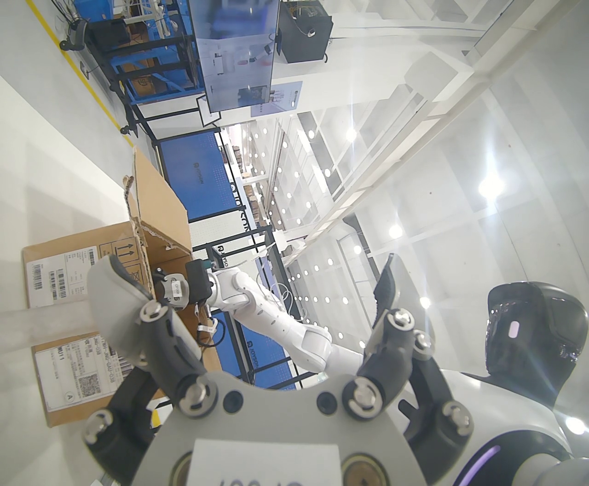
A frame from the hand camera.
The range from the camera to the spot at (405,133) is 445.8 cm.
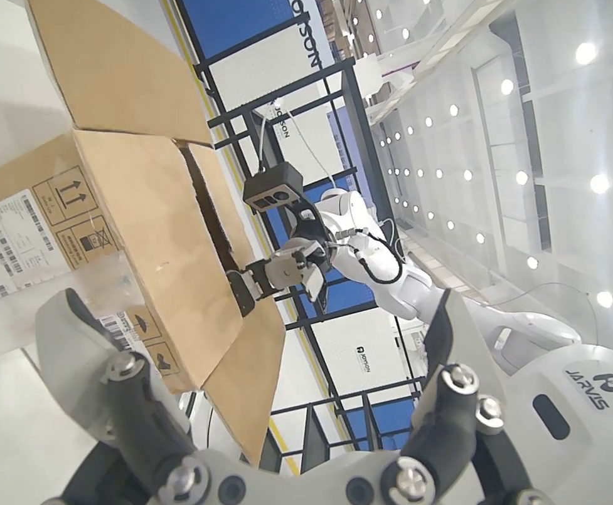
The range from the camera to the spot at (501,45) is 470.2 cm.
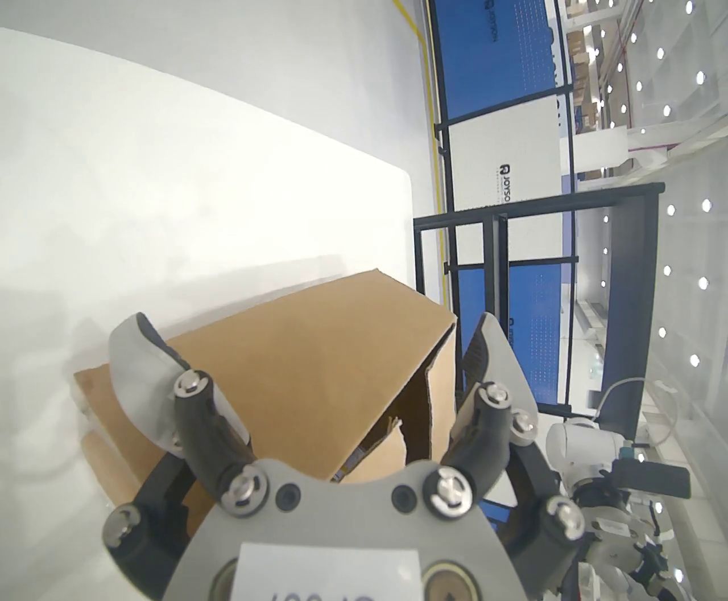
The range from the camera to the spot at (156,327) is 20.0 cm.
